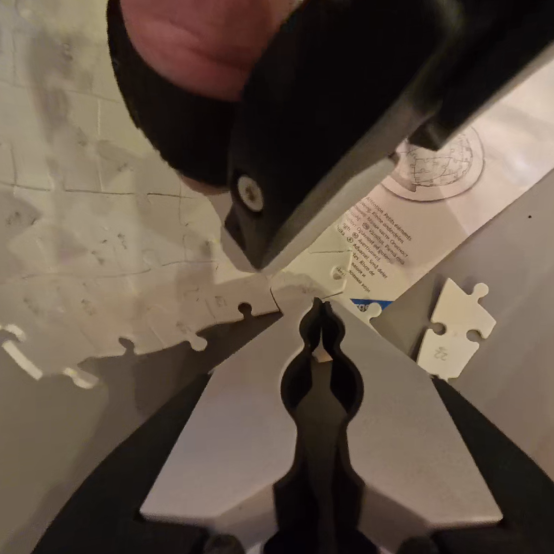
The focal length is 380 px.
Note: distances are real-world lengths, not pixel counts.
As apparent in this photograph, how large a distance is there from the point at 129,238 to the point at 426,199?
0.391 ft

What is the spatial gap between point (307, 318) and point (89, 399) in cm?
9.9

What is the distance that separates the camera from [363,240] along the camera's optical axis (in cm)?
16.4

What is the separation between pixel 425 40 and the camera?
0.038m

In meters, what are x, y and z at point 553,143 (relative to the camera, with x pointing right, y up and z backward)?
(0.123, 0.057, -0.166)

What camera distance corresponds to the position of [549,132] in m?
0.169

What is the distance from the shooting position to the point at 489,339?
137 mm

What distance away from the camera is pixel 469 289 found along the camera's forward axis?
0.147 meters

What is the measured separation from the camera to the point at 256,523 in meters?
0.062

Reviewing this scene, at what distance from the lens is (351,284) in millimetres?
156

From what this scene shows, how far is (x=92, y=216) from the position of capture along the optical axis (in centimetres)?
12.0

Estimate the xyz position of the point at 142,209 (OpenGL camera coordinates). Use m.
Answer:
(-0.041, 0.019, -0.132)

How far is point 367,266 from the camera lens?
158 millimetres

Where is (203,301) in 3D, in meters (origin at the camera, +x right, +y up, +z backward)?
(-0.027, -0.011, -0.152)
